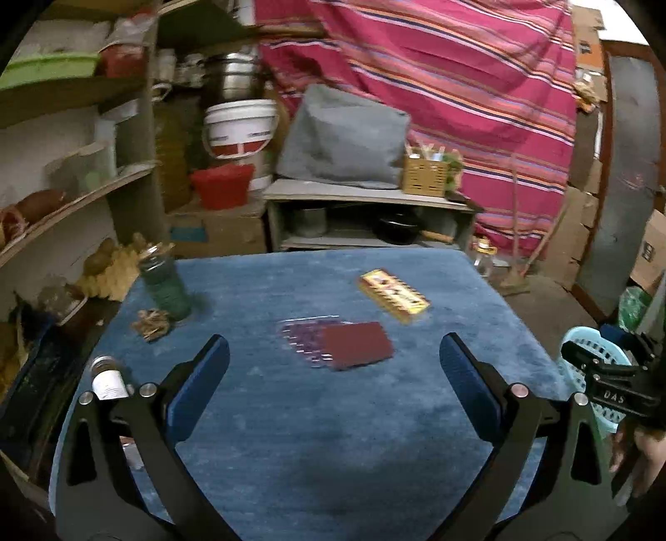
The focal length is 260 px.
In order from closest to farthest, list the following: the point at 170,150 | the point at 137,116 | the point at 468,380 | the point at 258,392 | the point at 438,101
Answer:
the point at 468,380, the point at 258,392, the point at 137,116, the point at 170,150, the point at 438,101

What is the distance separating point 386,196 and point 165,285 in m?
0.706

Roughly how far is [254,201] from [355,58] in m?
0.794

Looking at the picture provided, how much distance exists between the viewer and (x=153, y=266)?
280 mm

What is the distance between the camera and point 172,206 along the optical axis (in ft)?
2.550

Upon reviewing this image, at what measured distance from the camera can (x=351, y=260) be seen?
51.4 cm

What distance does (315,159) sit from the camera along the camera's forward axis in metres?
0.917

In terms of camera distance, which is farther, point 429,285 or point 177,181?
point 177,181

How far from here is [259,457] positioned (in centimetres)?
19.7

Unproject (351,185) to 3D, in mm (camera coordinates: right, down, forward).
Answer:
(65, -289, 904)

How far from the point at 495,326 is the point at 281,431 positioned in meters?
0.351

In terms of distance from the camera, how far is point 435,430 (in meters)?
0.222

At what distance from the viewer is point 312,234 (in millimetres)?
985

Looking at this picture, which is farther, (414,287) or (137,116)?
(137,116)

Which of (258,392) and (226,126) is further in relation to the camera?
(226,126)

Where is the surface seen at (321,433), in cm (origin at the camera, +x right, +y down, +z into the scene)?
(-1.3, 17.6, 22.9)

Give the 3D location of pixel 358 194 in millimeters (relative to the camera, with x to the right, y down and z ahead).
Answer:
(82, -229, 811)

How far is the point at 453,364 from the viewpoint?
93 mm

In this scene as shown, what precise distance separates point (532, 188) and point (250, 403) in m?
1.706

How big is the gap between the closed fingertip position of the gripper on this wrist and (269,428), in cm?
18.4

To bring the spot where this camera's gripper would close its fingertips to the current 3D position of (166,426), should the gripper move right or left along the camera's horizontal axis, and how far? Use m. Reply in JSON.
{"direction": "left", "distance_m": 0.050}

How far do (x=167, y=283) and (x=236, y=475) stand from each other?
0.257 metres

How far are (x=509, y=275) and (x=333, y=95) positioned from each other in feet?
4.455

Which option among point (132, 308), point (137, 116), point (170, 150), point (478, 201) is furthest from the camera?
point (478, 201)

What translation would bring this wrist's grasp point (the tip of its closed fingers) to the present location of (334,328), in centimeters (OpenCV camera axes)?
(0.1, 4.9, 20.8)

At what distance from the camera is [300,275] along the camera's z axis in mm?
466

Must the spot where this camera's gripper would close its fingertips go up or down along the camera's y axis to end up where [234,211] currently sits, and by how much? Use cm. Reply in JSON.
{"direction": "up", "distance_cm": 20.6}
